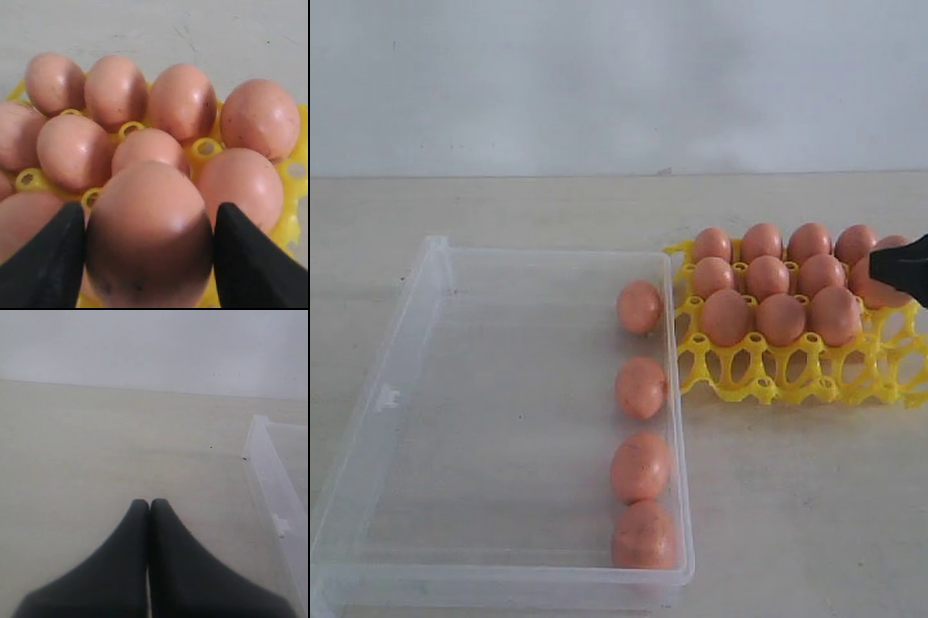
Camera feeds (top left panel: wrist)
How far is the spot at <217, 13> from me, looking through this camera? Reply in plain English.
About 33.9 cm from the camera.

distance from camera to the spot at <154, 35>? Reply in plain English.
34.4 cm from the camera.

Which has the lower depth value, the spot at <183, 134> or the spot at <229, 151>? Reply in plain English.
The spot at <229, 151> is closer to the camera.

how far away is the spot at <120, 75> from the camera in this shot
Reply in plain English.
I'd estimate 22.4 cm.

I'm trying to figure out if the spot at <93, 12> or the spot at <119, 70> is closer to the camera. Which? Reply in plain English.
The spot at <119, 70> sits closer.

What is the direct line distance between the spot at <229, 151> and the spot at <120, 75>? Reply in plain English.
Roughly 8.6 cm in a straight line.

